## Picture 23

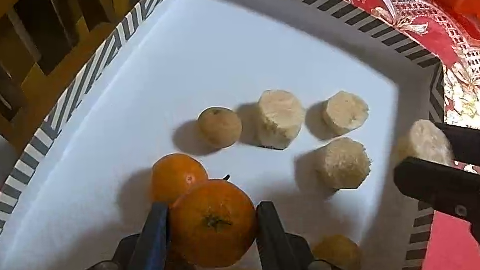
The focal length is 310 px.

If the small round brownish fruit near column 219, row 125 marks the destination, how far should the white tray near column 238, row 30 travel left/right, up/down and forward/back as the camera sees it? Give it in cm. Left: 1.6 cm; down: 7.5 cm; back: 5.7 cm
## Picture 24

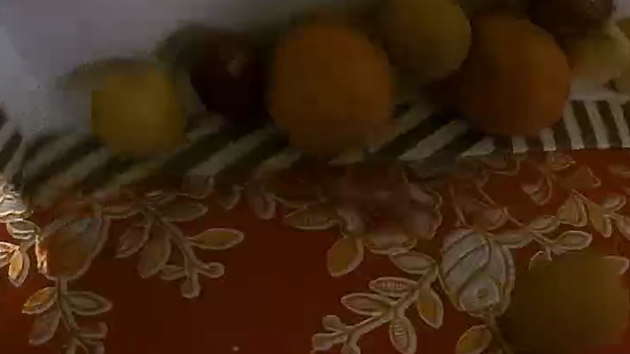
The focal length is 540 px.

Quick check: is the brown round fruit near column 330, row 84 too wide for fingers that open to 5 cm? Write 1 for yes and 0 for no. 0
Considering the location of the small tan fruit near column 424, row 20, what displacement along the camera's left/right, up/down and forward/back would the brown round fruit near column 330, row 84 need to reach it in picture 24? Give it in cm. Right: 2.5 cm; up: 1.9 cm; forward: 0.5 cm
